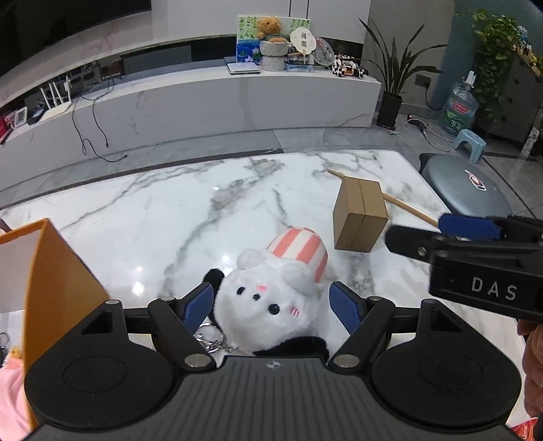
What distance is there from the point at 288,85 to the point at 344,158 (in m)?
0.909

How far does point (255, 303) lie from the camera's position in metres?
0.161

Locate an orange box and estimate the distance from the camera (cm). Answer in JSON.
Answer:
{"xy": [57, 271], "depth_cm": 13.1}

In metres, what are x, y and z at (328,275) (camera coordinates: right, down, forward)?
(0.057, 0.050, 0.253)

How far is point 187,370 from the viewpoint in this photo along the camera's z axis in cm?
5.6

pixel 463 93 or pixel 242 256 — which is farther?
pixel 463 93

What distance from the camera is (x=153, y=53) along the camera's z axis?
1011 millimetres

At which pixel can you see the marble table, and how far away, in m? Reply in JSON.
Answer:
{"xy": [176, 217], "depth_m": 0.295}

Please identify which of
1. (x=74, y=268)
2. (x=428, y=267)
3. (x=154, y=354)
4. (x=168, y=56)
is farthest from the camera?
(x=168, y=56)

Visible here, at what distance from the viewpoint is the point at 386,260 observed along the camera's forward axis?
26.8cm

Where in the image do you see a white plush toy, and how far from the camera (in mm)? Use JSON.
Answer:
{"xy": [272, 302], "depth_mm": 161}

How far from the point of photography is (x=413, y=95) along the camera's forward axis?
5.048 feet

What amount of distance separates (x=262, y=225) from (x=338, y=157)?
196 mm

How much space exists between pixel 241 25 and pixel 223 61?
0.804 feet

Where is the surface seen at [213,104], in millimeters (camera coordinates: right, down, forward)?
(-279, -582, 1089)

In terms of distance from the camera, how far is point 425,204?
0.339 metres

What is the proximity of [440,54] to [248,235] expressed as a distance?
2065mm

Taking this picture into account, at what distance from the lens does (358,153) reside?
415 mm

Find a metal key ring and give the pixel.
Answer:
(211, 340)

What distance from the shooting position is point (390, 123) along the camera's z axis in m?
1.394

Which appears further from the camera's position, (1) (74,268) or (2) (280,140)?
(2) (280,140)
